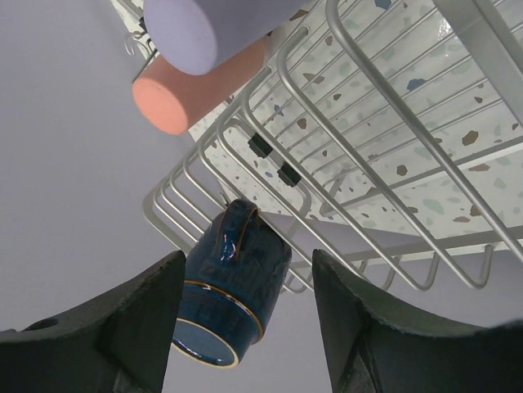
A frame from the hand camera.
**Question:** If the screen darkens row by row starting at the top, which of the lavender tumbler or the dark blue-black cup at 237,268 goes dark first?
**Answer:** the lavender tumbler

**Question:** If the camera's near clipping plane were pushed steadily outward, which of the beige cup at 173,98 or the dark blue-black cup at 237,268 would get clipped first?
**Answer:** the dark blue-black cup

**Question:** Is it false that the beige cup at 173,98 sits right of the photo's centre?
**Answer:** yes

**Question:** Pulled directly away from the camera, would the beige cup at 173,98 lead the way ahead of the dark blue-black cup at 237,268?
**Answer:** yes

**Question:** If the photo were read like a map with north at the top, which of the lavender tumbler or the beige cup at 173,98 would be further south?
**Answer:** the beige cup

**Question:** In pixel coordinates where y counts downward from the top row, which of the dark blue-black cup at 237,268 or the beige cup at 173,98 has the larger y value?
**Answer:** the dark blue-black cup

